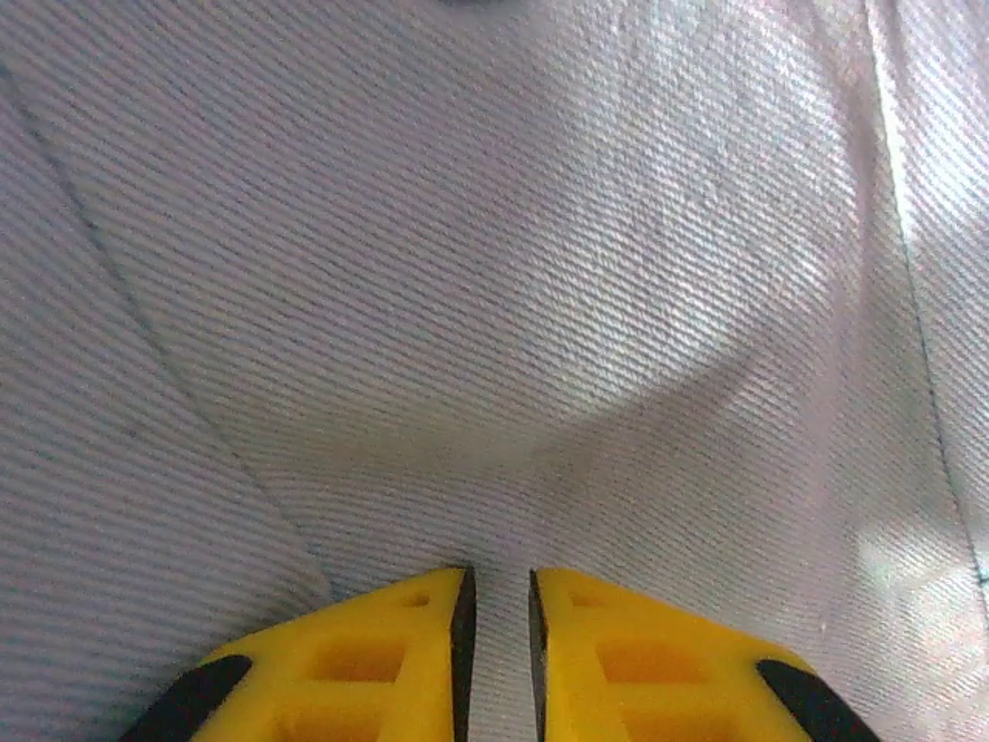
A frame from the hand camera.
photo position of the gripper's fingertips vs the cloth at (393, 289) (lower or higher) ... Lower.
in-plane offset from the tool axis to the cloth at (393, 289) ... Left: 1.4 cm and up: 4.3 cm.
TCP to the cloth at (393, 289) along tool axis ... 0.5 cm.
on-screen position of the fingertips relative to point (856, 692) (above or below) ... Above.
